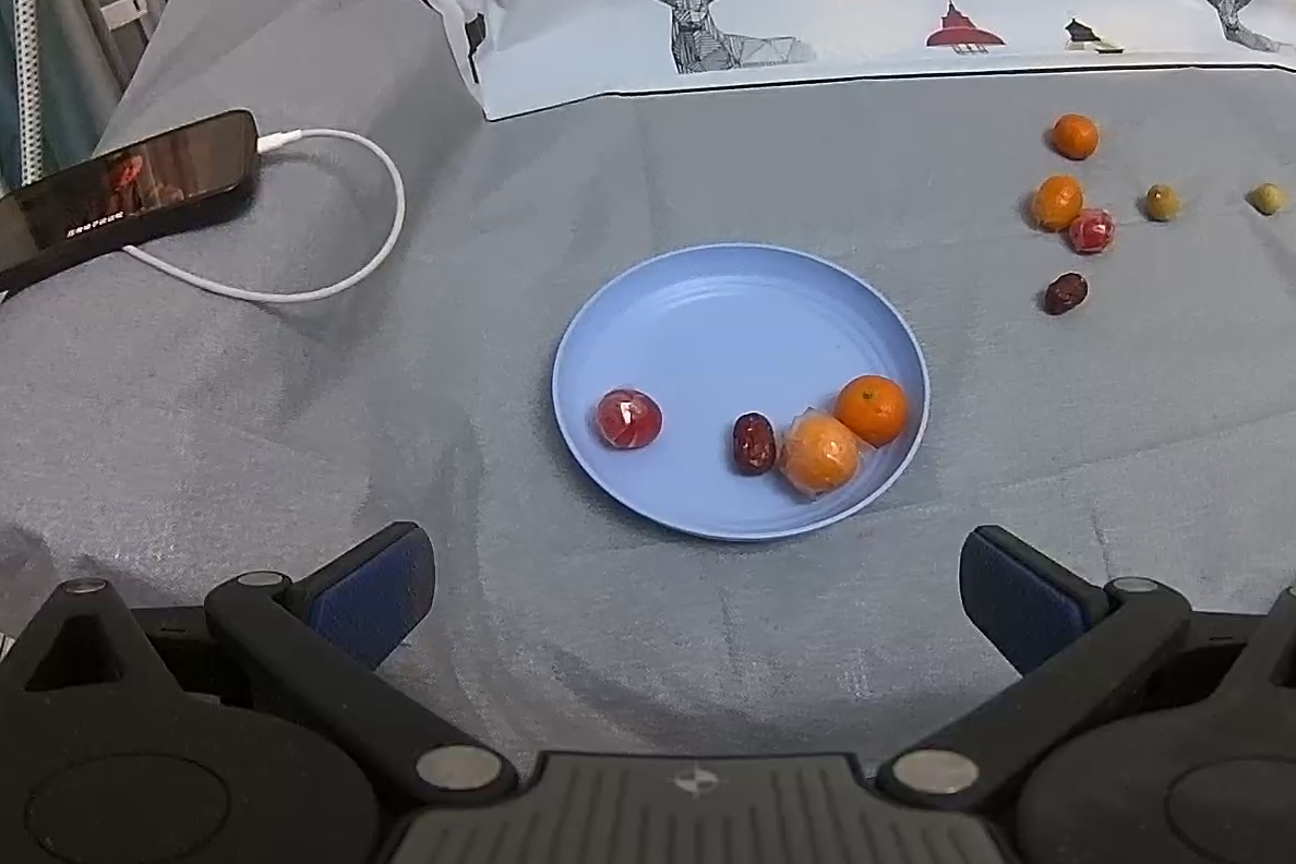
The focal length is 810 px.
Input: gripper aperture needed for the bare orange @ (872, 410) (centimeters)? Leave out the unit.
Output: 3.9
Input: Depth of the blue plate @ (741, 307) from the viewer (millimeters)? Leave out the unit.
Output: 481
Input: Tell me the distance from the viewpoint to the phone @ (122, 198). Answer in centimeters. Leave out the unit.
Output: 30.5
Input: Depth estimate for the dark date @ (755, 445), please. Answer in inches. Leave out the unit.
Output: 15.9
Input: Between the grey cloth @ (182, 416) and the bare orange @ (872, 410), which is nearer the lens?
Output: grey cloth
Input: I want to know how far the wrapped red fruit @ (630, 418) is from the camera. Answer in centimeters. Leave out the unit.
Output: 40.4
